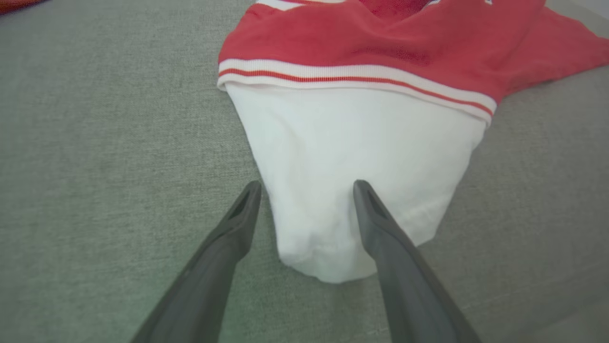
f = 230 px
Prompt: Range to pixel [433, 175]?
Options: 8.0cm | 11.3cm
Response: 11.3cm

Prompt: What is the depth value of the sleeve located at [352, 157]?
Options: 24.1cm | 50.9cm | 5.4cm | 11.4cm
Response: 11.4cm

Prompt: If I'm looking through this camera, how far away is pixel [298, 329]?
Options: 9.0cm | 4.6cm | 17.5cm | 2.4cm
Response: 9.0cm

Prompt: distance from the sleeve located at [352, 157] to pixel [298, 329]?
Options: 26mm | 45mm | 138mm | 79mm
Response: 79mm

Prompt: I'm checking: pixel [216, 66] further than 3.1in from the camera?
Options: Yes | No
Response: Yes

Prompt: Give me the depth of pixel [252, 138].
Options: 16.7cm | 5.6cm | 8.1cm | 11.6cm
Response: 11.6cm

